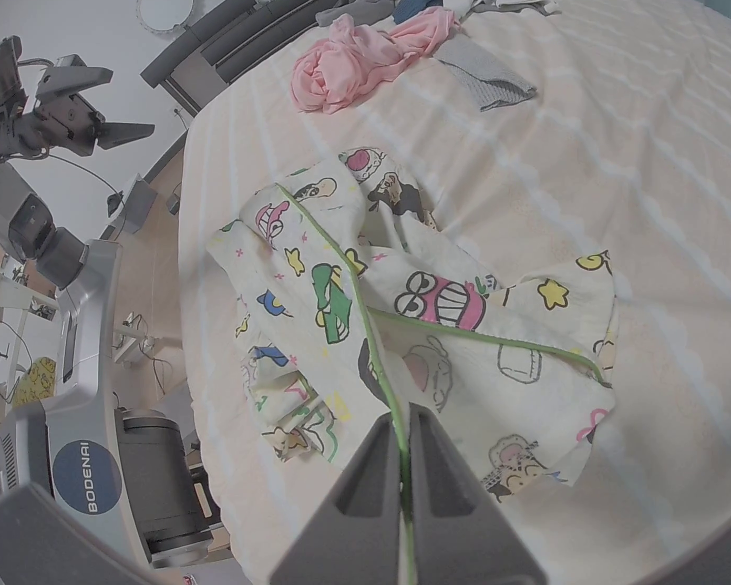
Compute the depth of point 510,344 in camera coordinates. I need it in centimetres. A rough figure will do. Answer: 12 cm
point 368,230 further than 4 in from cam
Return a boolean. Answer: true
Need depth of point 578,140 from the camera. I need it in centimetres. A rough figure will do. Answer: 18 cm
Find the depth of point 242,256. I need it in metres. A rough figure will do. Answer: 0.25 m
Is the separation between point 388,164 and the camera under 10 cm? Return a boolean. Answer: false
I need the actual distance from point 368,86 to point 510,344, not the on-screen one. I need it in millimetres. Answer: 407 mm
